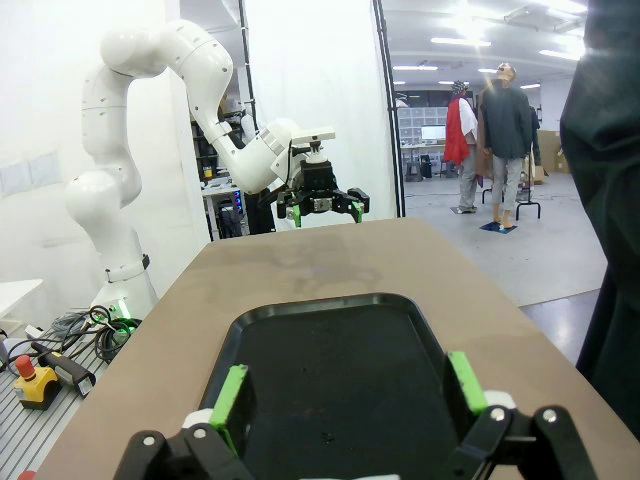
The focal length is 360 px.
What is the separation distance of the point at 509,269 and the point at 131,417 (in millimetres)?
2864

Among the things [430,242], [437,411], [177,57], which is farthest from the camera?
[430,242]

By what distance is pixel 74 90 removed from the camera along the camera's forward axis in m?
1.483

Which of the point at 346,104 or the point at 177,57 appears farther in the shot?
the point at 346,104

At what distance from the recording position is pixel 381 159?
2.263 meters

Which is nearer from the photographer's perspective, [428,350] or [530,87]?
[428,350]

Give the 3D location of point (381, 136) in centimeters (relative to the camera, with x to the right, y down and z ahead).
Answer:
(39.7, -74.7, 222.0)

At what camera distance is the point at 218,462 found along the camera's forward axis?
8.3cm

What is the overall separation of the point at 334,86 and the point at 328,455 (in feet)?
7.287

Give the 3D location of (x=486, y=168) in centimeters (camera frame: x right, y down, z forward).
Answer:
(184.7, -92.4, 361.5)

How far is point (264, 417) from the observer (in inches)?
13.10

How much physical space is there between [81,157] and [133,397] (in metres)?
1.774

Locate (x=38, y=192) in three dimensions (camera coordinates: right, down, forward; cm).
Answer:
(-166.4, -35.0, 162.9)

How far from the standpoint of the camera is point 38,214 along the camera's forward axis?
166.4cm

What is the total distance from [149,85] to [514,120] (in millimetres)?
3228

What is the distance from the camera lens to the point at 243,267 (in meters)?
0.736

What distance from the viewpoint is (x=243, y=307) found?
56.9 cm

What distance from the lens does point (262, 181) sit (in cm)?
68.7

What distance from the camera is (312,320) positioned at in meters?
0.510

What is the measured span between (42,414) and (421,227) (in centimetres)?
93.8

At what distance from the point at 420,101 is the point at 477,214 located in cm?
261.4

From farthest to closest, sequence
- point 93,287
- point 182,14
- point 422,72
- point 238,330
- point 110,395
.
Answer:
point 422,72 → point 182,14 → point 93,287 → point 238,330 → point 110,395
